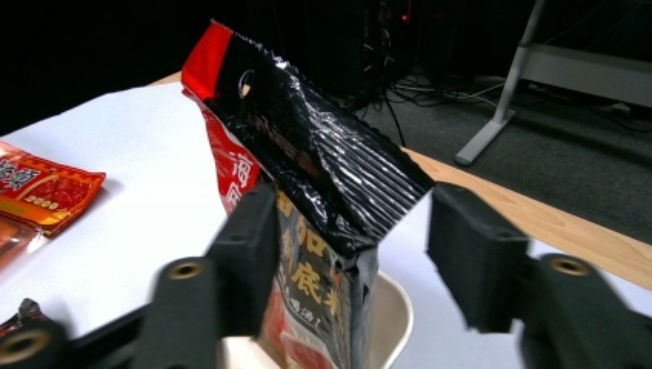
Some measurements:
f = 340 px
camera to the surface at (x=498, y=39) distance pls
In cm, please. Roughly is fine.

173 cm

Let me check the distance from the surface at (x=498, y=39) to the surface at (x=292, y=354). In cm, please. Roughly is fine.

200 cm

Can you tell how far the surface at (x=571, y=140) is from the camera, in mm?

1496 mm

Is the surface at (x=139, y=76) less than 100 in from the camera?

yes

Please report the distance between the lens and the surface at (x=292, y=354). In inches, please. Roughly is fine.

7 in

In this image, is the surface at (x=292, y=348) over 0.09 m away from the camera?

yes

